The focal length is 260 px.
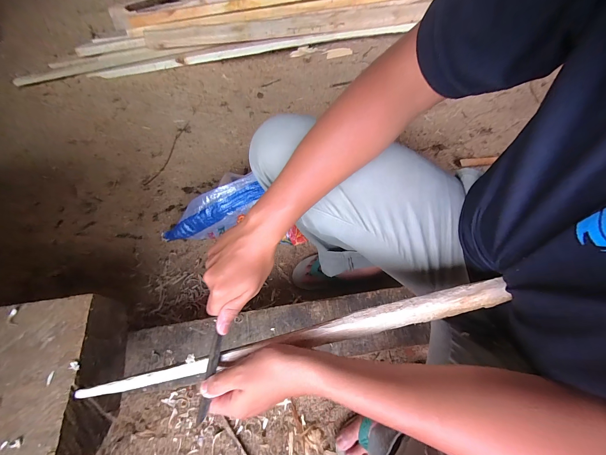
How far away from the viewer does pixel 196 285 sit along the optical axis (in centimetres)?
67.2

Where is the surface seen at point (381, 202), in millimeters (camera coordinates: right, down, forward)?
(117, -37, 380)

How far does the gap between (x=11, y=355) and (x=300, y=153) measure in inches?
17.95

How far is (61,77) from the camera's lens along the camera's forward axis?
3.806 ft

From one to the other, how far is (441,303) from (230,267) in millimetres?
256

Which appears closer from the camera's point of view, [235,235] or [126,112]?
[235,235]

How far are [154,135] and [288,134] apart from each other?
0.902m

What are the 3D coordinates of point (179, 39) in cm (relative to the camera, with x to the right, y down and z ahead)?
(-55.6, -84.7, 115.0)

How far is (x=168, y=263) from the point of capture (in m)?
0.711

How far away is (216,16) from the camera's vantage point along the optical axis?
46.15 inches

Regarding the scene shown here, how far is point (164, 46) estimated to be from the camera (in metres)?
1.153

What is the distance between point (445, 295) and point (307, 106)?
1.000 m

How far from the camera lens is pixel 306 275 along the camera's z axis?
68.6cm

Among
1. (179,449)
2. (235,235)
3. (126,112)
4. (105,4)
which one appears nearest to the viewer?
(235,235)

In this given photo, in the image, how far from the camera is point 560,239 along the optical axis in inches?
8.03

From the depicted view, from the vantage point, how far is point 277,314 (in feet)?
1.726

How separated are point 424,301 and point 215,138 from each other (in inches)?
38.36

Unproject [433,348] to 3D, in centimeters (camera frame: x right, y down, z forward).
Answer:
(19.7, 18.2, 38.6)

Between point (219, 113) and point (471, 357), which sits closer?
point (471, 357)

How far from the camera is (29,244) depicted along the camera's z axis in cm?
75.6

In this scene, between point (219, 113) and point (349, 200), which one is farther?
point (219, 113)

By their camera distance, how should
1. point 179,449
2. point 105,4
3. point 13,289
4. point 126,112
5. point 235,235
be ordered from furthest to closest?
1. point 105,4
2. point 126,112
3. point 13,289
4. point 179,449
5. point 235,235

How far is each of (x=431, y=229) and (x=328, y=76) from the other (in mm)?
1014
